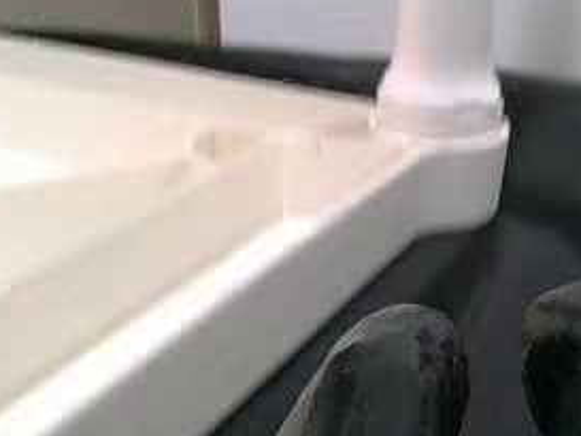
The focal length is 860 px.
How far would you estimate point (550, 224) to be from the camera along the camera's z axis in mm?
281

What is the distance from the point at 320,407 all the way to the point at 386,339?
1.1cm

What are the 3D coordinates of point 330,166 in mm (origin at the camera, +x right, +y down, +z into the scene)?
(14, -17, 291)

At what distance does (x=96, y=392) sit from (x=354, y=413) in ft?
0.376

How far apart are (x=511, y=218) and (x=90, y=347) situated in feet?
0.490

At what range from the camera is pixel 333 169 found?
29.0 centimetres

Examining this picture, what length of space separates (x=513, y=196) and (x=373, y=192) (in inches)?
2.50

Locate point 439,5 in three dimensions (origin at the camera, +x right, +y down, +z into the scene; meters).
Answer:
(0.050, -0.071, 0.285)

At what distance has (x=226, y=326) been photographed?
0.666ft

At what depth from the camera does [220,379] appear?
0.199m

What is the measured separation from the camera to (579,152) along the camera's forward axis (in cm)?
33.9

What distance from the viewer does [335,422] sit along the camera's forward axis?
7.0cm

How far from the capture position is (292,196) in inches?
11.40

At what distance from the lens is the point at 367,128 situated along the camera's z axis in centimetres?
30.2

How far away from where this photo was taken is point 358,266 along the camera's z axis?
0.257m

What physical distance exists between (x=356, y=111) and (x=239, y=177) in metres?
0.062

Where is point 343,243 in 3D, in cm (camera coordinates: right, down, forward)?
(1.6, 0.8, 25.3)
